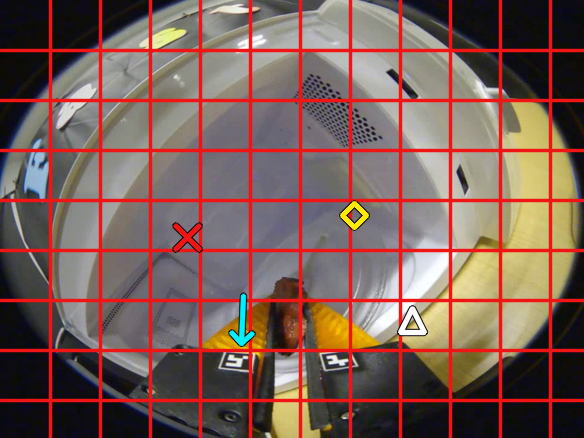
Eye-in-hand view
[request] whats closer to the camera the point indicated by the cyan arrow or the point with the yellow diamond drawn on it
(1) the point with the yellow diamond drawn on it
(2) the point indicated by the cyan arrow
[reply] (2)
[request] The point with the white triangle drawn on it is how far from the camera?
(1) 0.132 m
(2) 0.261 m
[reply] (1)
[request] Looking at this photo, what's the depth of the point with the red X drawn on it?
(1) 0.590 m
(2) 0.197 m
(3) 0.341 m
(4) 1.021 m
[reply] (3)
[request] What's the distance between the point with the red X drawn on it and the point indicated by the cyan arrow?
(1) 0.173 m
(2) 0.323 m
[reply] (2)
